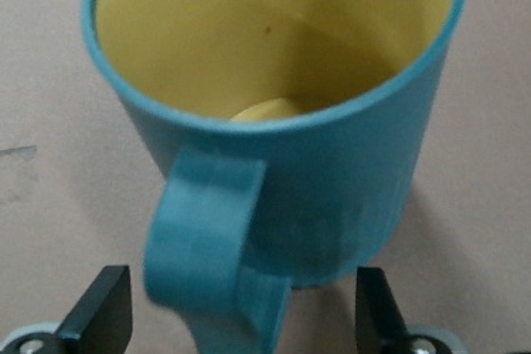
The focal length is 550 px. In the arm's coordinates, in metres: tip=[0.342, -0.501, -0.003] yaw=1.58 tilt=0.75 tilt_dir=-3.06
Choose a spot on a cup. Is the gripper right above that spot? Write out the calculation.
Cup: at (286, 71)
Spot straight below the gripper: (241, 311)
Gap right in the picture ≈ 0.017 m
Gap up in the picture ≈ 0.076 m
Picture right, in the arm's axes = (cos(yaw), sin(yaw)) = (cos(1.58), sin(1.58)) = (-0.009, 1.000)
Picture up, in the arm's axes = (-sin(yaw), cos(yaw)) = (-1.000, -0.009)
Move = gap right × picture right + gap up × picture up = 0.017 × (-0.009, 1.000) + 0.076 × (-1.000, -0.009) = (-0.076, 0.016) m
New position = tip + move = (0.342, -0.501) + (-0.076, 0.016) = (0.266, -0.485) m
Length of the move = √((-0.076)² + 0.016²) = 0.078 m
Lined up (within 0.02 m)? 0.078 ≥ 0.02, so no
